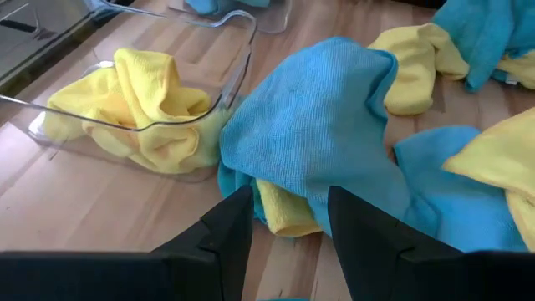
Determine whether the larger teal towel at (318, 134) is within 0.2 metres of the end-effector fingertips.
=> Yes.
